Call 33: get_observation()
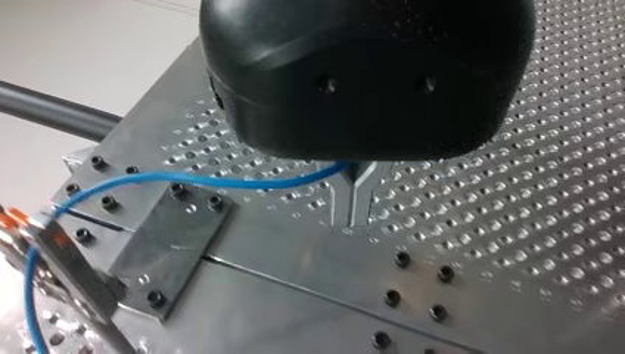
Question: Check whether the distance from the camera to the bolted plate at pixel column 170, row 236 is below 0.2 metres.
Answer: no

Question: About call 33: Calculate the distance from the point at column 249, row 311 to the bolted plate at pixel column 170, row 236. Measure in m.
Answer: about 0.078 metres

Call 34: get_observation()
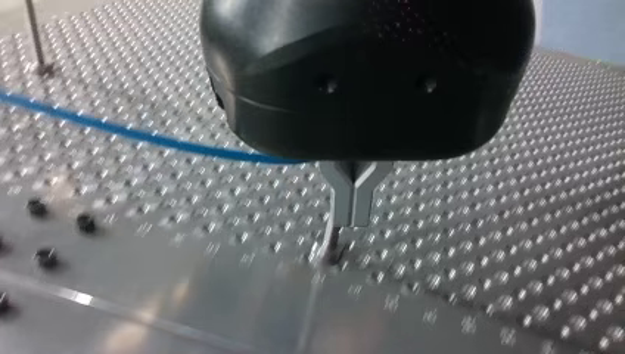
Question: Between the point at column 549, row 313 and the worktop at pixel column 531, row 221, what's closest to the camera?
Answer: the point at column 549, row 313

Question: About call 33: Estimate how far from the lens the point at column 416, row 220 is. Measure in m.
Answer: about 0.334 metres

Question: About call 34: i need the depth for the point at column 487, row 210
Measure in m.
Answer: about 0.321 metres

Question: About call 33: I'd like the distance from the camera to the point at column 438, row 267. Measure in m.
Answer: about 0.311 metres

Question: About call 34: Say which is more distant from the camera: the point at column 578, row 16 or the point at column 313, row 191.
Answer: the point at column 578, row 16

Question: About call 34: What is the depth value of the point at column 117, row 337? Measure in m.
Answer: about 0.191 metres

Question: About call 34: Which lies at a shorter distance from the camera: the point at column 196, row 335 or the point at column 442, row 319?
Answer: the point at column 196, row 335

